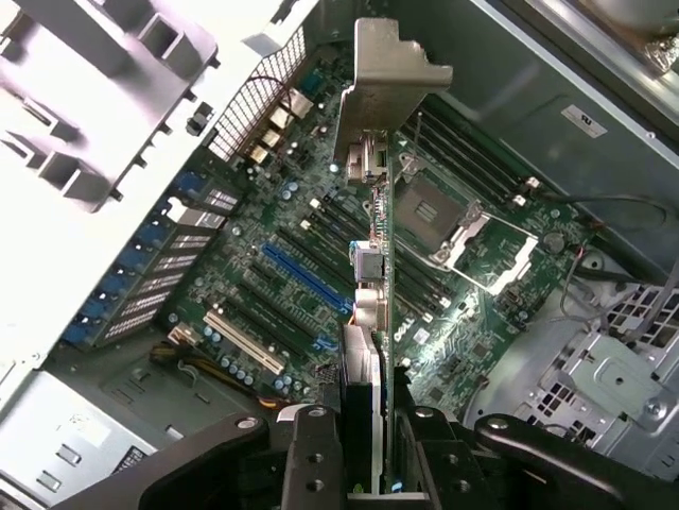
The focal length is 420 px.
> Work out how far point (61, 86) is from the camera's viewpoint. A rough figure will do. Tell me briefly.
Maybe 39 cm.
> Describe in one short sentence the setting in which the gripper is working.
The gripper is working inside a desktop computer case, above a green motherboard.
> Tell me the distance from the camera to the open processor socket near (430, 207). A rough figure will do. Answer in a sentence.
It's about 39 cm away.
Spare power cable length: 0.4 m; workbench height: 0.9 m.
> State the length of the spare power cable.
0.4 m
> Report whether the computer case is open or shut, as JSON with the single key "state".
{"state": "open"}
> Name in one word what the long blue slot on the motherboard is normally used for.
Expansion
